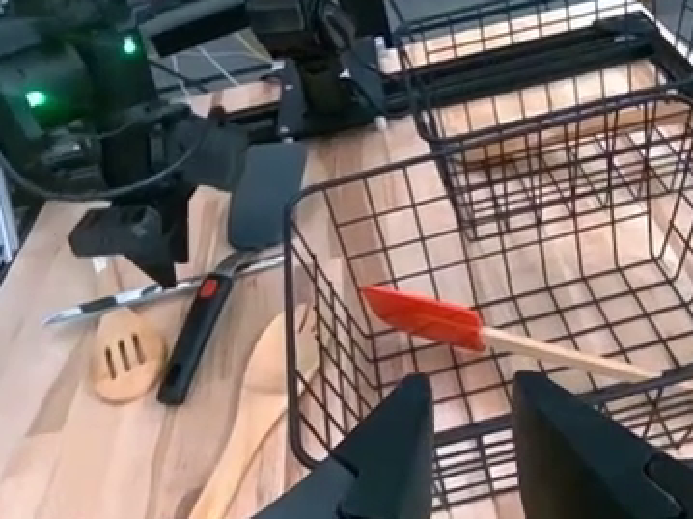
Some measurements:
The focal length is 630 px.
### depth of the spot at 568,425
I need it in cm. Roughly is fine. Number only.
8

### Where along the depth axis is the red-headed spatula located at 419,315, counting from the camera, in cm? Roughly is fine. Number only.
42

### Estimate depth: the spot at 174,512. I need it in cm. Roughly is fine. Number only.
42

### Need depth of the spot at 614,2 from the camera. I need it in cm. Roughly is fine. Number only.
76

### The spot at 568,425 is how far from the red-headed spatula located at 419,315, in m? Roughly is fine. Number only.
0.34

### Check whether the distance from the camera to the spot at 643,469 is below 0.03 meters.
nope

